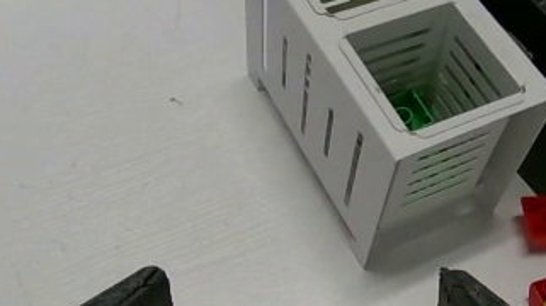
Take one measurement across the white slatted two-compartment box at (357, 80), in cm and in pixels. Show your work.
True size: about 15.4 cm
Opposite edges: (285, 123), (482, 7)
Size in the image = sqrt((482 - 285)^2 + (123 - 7)^2) = 229 px
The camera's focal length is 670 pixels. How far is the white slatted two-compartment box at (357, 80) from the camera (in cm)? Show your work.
Depth = focal length * true size / size in the image = 670 * 15.4 / 229 = 45.1 cm
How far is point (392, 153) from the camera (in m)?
0.34
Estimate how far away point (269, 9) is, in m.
0.42
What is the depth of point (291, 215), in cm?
46.6
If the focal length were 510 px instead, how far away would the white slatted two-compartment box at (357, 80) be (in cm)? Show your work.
Depth = focal length * true size / size in the image = 510 * 15.4 / 229 = 34.3 cm
